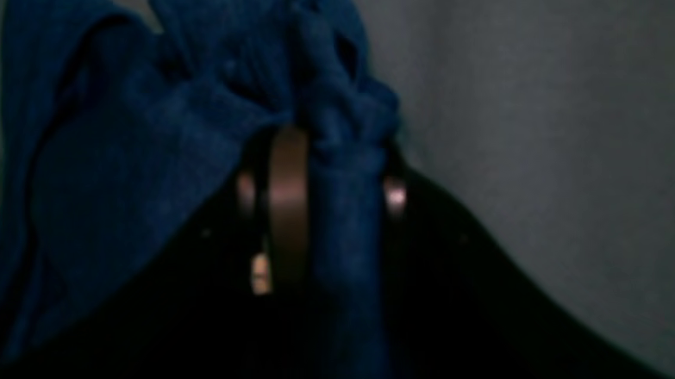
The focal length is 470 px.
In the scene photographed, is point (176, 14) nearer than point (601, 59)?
No

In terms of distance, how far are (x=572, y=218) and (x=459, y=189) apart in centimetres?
2.6

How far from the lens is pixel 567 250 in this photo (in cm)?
10.0

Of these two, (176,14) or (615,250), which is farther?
(176,14)

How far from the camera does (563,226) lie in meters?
0.10

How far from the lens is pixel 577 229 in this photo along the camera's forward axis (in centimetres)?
9.9

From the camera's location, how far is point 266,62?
11.8cm

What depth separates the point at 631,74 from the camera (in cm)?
9.4

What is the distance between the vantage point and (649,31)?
92mm

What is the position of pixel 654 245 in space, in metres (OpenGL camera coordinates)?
(0.061, -0.011, -0.091)

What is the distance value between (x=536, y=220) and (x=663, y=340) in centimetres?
3.2

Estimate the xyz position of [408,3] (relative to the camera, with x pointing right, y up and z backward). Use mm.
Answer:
(19, 50, -126)

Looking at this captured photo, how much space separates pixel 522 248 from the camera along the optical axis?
0.347ft

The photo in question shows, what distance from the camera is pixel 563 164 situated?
3.99 inches

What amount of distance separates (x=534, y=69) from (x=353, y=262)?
6.0cm
